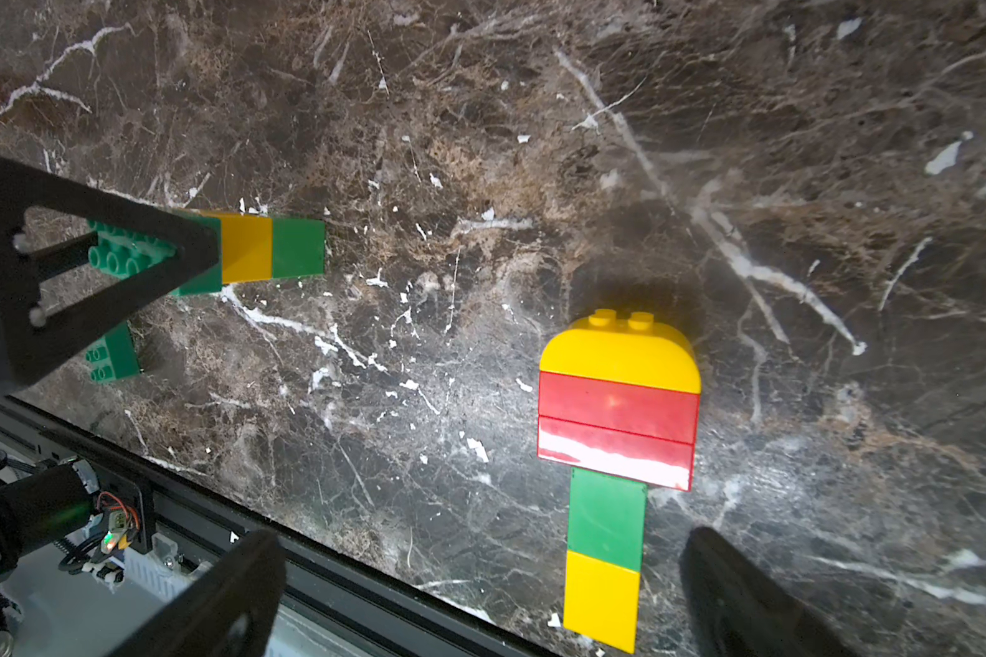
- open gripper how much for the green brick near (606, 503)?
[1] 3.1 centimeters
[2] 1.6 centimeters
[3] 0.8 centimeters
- [1]
